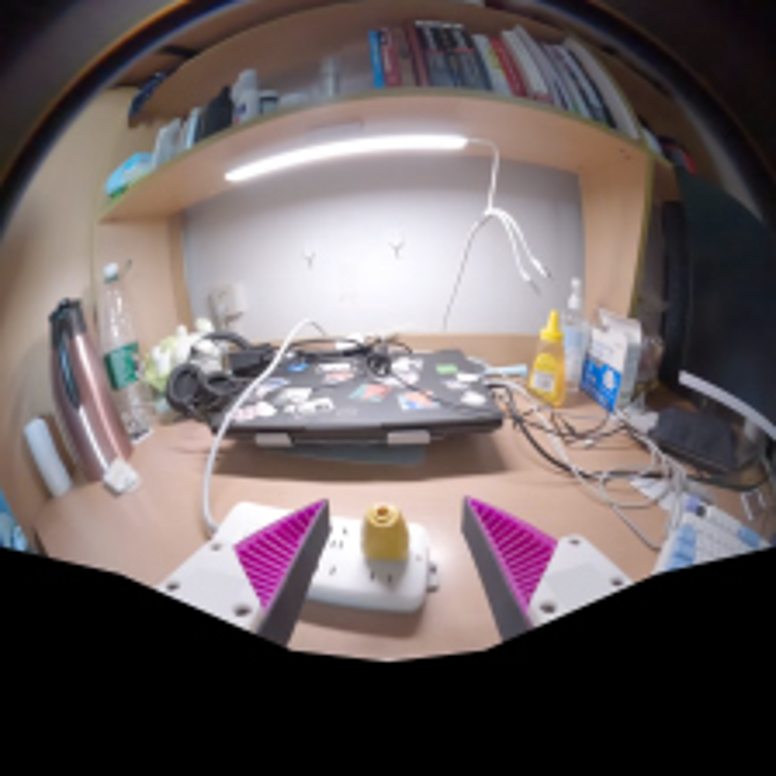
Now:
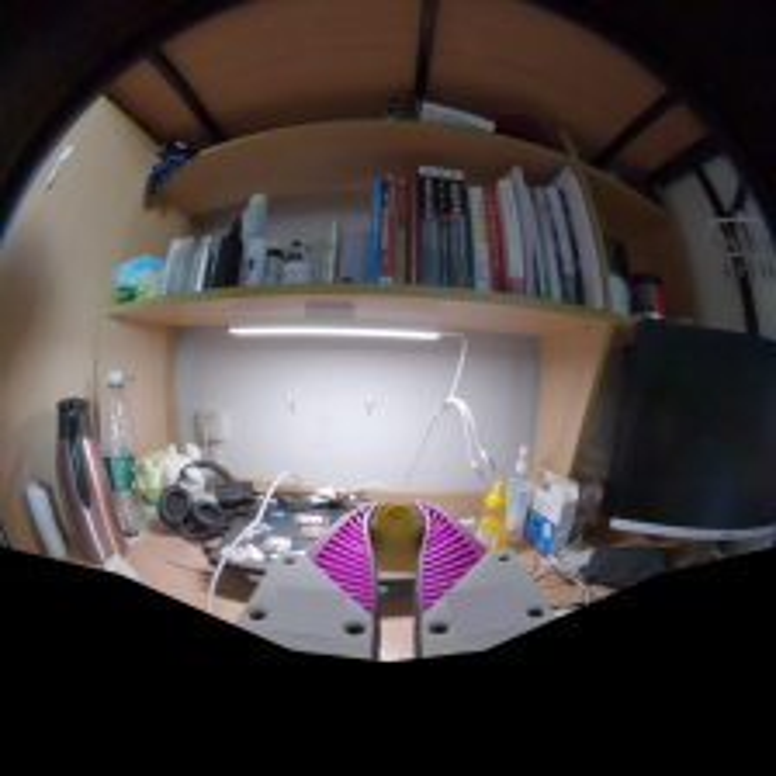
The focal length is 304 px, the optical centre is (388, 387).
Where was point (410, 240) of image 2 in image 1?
[417, 64]
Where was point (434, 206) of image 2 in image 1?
[437, 42]
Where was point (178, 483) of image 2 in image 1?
[188, 361]
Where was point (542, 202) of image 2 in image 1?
[552, 53]
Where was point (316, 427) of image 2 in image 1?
[340, 279]
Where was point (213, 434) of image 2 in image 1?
[229, 309]
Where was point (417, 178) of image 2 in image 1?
[414, 28]
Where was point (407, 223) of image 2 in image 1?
[410, 54]
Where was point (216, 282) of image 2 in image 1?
[206, 132]
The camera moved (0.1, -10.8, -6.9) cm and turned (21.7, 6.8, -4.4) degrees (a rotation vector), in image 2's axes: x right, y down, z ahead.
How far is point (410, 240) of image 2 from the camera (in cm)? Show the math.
Same point in image 1: (417, 64)
Lens distortion: too large to triangulate
Depth ≈ 45.2 cm
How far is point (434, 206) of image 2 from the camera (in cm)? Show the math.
Same point in image 1: (437, 42)
Lens distortion: too large to triangulate
Depth ≈ 44.6 cm
